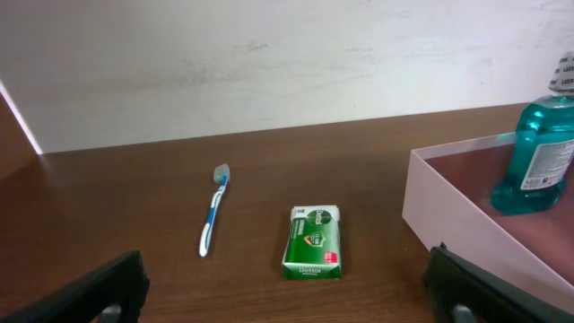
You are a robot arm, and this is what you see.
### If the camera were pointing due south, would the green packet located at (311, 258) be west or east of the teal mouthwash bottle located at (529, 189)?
east

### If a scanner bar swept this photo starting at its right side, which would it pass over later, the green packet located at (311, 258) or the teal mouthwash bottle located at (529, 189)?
the green packet

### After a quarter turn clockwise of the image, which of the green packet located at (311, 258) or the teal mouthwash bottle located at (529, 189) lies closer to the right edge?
the teal mouthwash bottle

